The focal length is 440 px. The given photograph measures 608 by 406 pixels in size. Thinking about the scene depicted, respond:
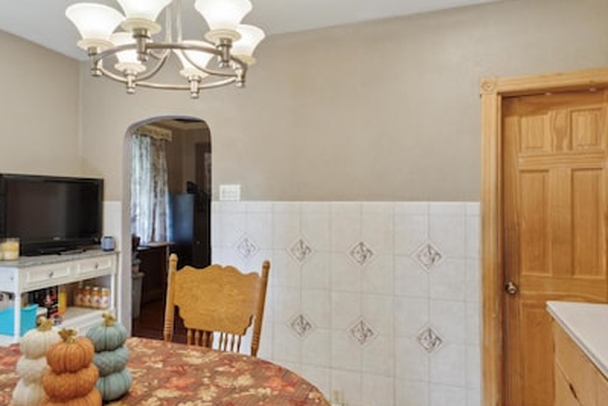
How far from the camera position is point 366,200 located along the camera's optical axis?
2.85m

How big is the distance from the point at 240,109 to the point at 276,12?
0.70 metres

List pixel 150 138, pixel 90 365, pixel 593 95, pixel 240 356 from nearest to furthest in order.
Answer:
pixel 90 365
pixel 240 356
pixel 593 95
pixel 150 138

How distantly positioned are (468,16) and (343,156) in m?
1.08

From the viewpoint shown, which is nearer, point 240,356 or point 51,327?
point 51,327

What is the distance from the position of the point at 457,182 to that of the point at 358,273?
81 cm

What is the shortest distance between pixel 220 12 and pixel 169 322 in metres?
1.34

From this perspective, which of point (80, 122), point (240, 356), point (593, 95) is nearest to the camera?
point (240, 356)

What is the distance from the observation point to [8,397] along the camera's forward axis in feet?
3.83

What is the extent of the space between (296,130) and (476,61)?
1.15m

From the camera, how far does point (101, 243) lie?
11.0 feet

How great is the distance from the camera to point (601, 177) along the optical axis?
258 centimetres

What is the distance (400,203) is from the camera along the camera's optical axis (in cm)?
278

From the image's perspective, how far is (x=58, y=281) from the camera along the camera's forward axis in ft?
9.23

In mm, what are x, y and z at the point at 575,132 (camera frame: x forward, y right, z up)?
(2625, 1506, 393)

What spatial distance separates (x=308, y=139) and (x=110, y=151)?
168 cm

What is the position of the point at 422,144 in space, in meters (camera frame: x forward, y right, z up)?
(2.76, 0.71, 0.35)

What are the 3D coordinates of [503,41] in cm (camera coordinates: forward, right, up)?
(266, 113, 92)

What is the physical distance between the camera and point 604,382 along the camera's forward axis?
1.29 m

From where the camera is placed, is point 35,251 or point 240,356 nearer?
point 240,356

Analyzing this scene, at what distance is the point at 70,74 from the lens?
3422mm

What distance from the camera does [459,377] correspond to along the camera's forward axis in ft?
8.75
